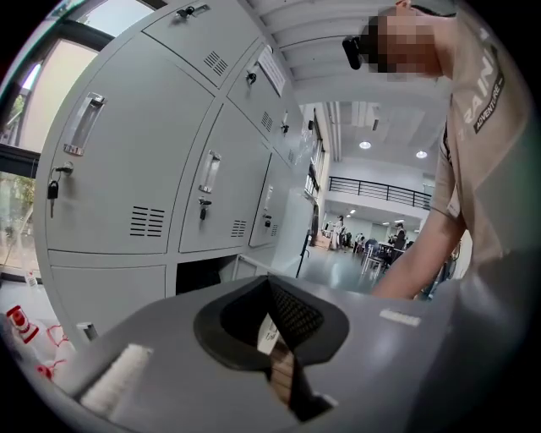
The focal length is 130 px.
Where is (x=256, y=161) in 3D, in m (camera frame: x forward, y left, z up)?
(0.463, 0.051, 0.208)

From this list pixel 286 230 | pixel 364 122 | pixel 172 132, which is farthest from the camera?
pixel 364 122

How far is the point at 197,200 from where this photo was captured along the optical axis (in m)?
0.29

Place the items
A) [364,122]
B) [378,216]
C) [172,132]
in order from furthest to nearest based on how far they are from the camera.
[378,216] > [364,122] > [172,132]

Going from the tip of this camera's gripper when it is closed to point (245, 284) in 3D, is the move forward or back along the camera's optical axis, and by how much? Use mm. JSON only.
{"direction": "back", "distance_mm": 20}

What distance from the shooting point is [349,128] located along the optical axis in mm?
4517

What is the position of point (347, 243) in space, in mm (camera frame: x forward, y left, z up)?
(5308, -3559, -1320)

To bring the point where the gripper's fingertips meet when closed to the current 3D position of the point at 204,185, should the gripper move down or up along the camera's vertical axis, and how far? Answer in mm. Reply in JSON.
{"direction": "up", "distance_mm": 130}

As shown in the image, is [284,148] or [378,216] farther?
[378,216]

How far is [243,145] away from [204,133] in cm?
14.6

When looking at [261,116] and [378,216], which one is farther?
[378,216]

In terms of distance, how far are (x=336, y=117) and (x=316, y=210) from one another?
13.887ft

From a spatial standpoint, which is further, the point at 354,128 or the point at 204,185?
the point at 354,128

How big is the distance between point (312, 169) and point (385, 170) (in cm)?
446.2

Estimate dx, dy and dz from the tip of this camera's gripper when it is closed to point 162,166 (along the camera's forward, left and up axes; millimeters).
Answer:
(96, 227, 154)

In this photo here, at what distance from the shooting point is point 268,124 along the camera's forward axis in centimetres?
47.3

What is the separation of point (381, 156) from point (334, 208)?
12.643 ft

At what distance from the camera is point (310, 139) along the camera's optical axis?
3.763ft

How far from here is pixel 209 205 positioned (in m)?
0.33

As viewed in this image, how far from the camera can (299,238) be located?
3.585ft

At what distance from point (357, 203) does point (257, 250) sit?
6.57 meters

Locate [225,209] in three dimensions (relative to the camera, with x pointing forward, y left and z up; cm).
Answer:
(38.3, 13.8, 1.9)

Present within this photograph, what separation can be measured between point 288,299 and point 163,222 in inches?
11.54

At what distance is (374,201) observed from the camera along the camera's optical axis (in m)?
5.13

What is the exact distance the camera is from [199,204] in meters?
0.30

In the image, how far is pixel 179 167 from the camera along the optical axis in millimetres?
239

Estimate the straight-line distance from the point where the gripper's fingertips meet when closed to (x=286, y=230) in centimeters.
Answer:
75.4
